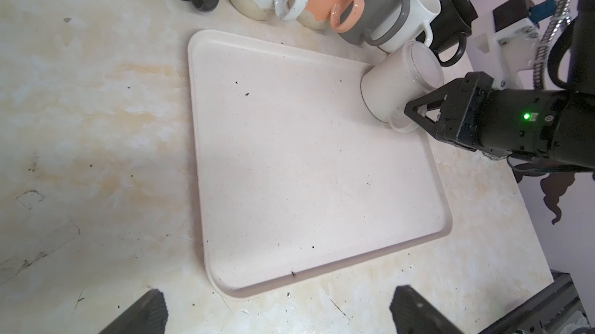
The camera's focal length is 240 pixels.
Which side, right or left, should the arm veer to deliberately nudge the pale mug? right
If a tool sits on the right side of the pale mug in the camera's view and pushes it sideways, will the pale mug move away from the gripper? no
